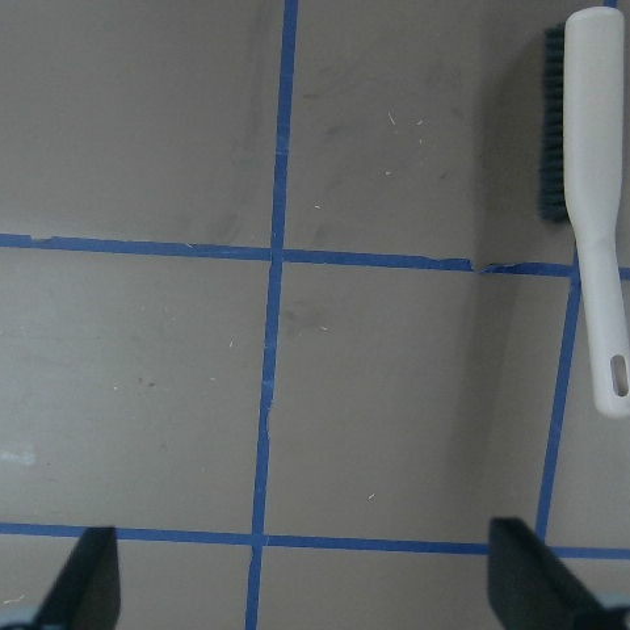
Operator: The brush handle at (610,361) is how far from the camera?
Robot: 40.4 centimetres
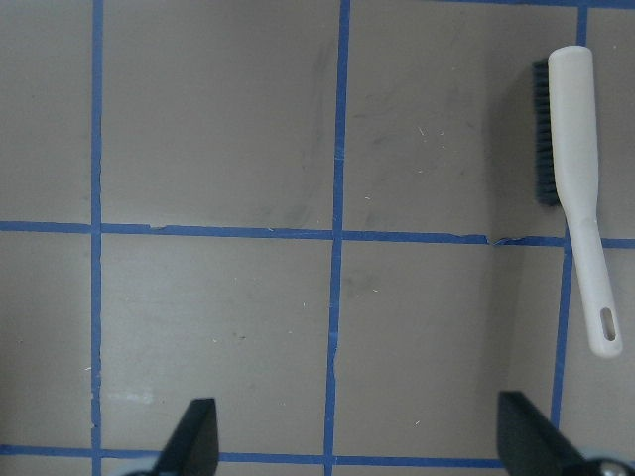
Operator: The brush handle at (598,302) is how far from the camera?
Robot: 39.3 centimetres
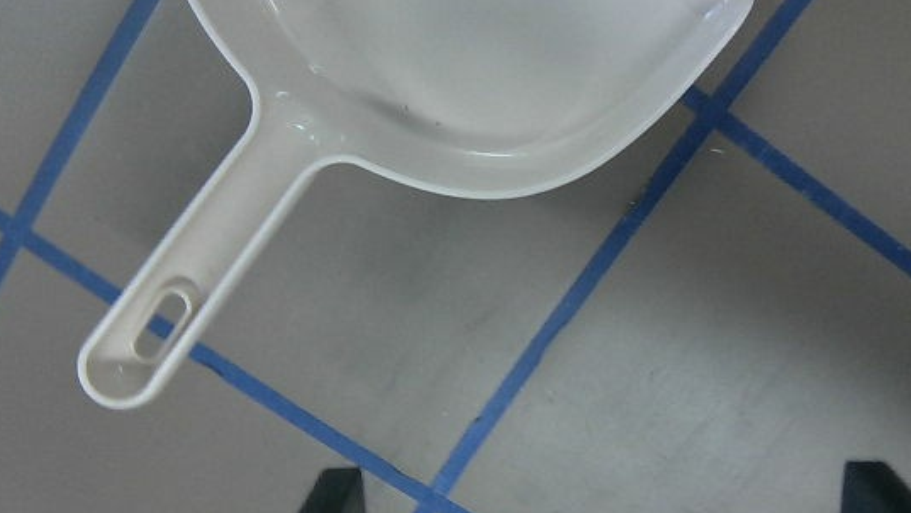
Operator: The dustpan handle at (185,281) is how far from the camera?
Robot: 30.3 centimetres
